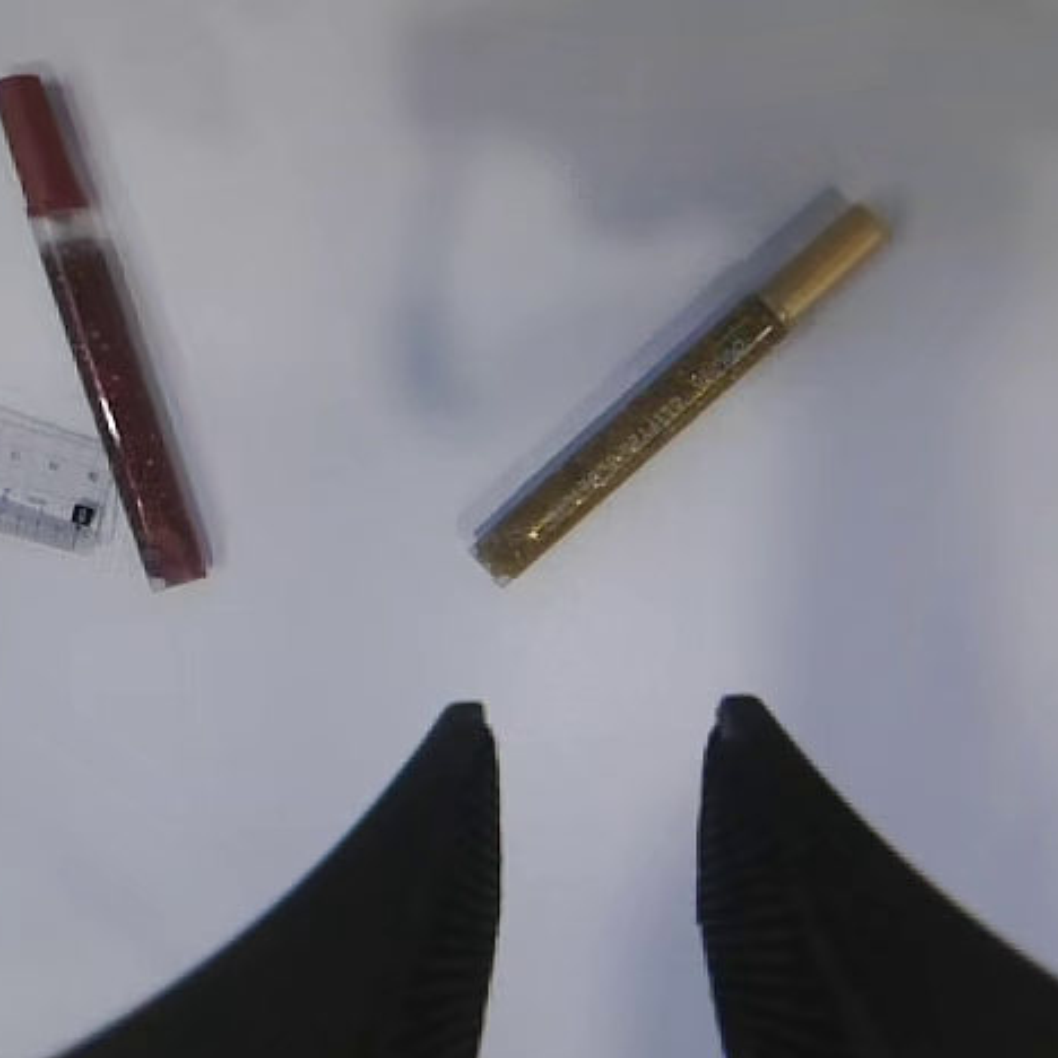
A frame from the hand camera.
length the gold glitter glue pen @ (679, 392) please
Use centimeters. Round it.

13 cm

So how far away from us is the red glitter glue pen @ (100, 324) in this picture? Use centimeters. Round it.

28 cm

